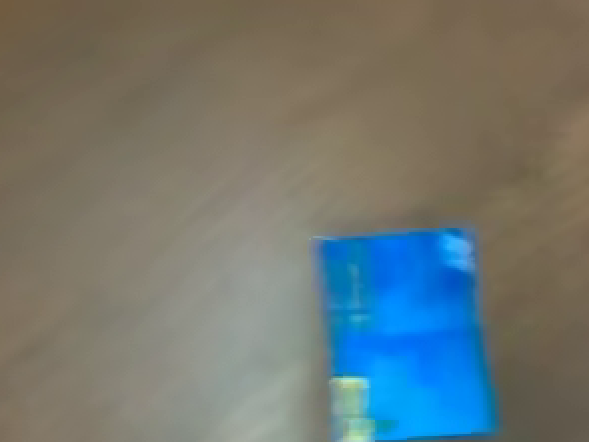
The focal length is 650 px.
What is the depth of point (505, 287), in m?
0.381
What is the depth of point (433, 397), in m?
0.347
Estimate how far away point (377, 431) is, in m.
0.347
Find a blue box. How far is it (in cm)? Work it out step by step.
Position in the image: (407, 337)
Endpoints: (396, 232), (414, 438)
Size in pixels = √((414 - 396)² + (438 - 232)²) = 207 px
Real size ≈ 11.1 cm
Distance = focal length × real size / size in pixels = 650 × 11.1 / 207 = 34.9 cm
